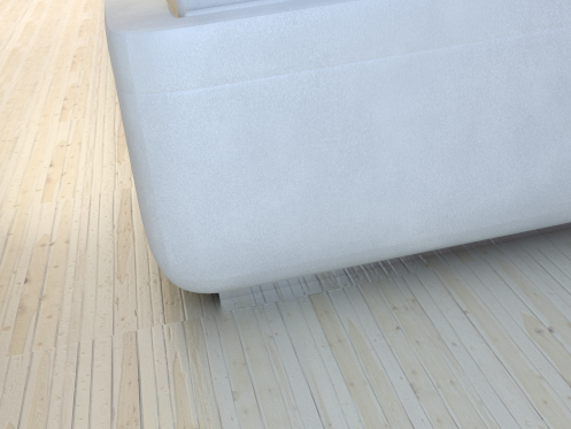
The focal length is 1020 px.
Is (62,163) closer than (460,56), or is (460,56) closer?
(460,56)

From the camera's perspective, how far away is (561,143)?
1939mm

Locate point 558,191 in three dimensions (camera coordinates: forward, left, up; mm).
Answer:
(1977, -538, 45)

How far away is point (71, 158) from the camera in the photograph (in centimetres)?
319

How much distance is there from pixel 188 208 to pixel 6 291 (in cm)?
60

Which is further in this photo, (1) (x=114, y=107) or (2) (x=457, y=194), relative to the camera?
(1) (x=114, y=107)

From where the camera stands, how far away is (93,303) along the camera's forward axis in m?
2.14

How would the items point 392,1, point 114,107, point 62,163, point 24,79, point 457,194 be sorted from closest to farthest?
point 392,1 < point 457,194 < point 62,163 < point 114,107 < point 24,79

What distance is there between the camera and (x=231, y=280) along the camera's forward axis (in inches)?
76.8

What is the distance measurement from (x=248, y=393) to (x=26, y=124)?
224 cm

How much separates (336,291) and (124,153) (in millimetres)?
1325

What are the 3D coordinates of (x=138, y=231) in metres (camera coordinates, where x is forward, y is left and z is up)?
(2.49, 0.35, -0.04)

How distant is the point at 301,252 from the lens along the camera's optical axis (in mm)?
1937

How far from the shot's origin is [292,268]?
1961 mm

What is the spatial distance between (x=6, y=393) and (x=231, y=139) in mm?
590

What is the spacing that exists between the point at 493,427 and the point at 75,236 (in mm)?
1335

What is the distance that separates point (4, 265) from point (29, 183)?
63 cm

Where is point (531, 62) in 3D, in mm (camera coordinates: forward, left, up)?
(1874, -461, 284)

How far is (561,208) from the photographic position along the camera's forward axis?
2.00 metres

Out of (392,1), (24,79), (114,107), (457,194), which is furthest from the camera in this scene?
(24,79)

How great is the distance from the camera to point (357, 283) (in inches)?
80.2

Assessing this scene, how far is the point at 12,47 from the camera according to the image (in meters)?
5.29

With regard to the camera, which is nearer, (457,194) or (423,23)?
(423,23)
